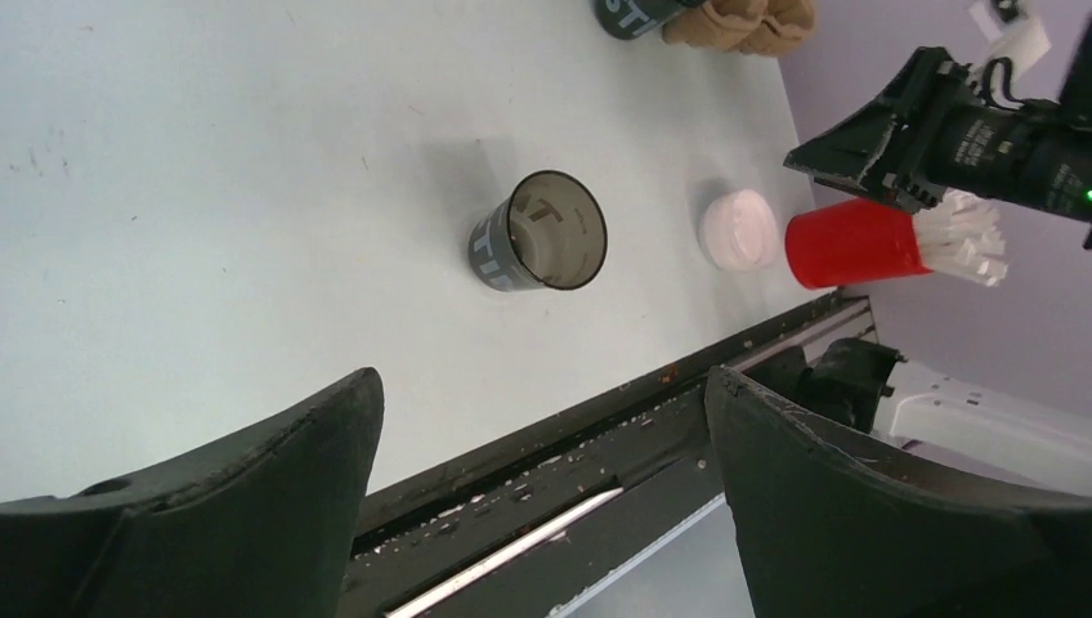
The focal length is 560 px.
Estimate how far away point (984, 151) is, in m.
0.361
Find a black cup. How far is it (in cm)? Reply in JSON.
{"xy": [540, 238], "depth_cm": 47.1}
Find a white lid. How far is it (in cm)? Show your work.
Position in the image: (741, 238)
Edges: (727, 195), (750, 270)
Size in the image = √((750 − 727)² + (270 − 195)²) = 78 px
Real size ≈ 8.7 cm
Distance from the camera = focal length × real size / size in the image = 560 × 8.7 / 78 = 62.5 cm
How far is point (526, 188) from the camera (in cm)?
40.3
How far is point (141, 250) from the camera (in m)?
0.334
